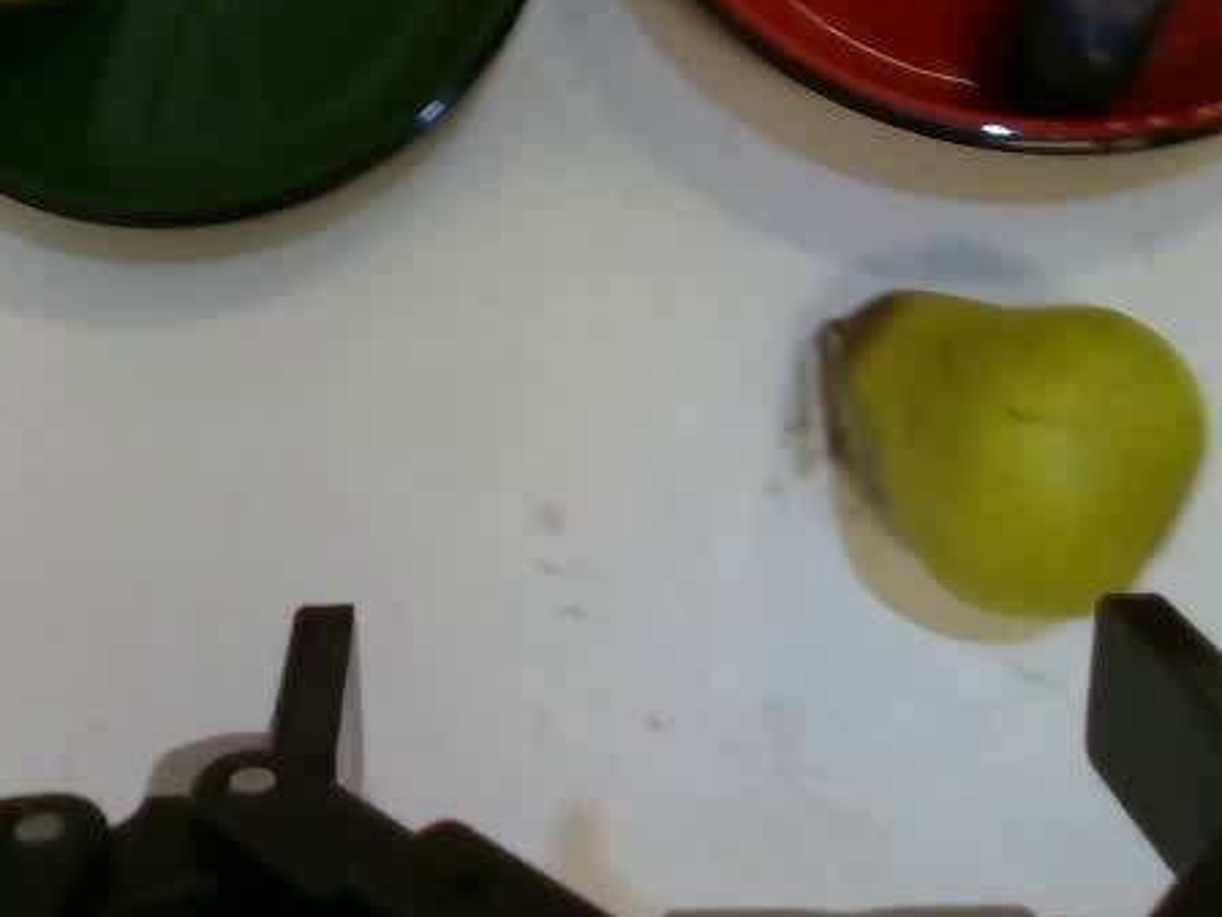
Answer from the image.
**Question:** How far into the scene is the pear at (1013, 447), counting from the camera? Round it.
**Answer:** 15 inches.

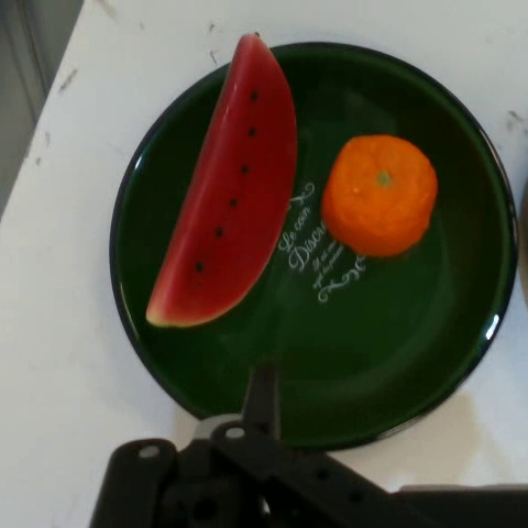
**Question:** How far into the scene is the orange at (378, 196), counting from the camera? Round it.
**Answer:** 13 inches.

